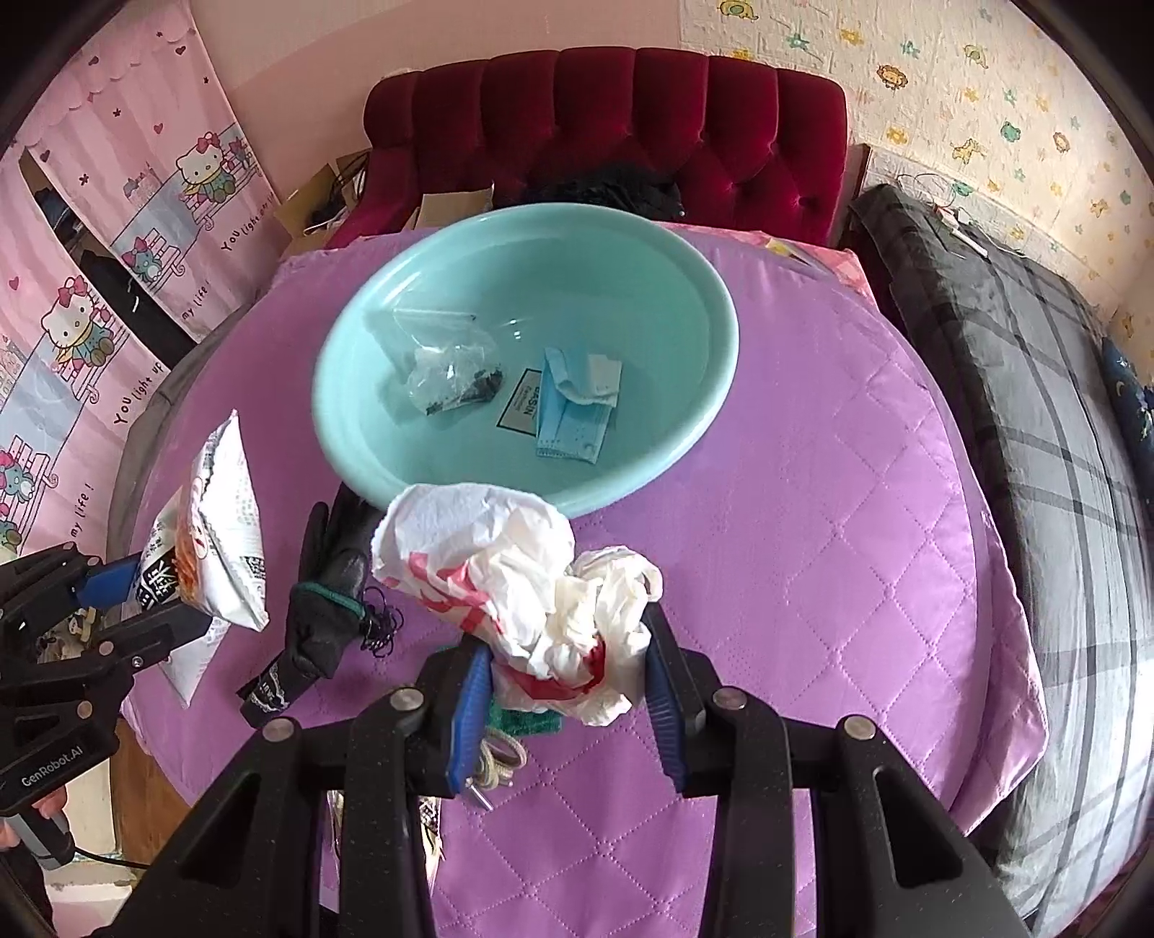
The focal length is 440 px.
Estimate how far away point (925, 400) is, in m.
0.285
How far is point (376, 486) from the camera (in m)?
0.208
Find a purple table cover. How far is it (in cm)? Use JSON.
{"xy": [830, 542], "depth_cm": 25.7}
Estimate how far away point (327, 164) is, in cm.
97.9
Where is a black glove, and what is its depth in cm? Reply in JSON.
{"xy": [332, 578], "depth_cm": 25.4}
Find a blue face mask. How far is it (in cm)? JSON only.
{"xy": [570, 418], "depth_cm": 30.6}
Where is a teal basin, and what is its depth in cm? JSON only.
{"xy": [693, 302], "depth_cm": 25.8}
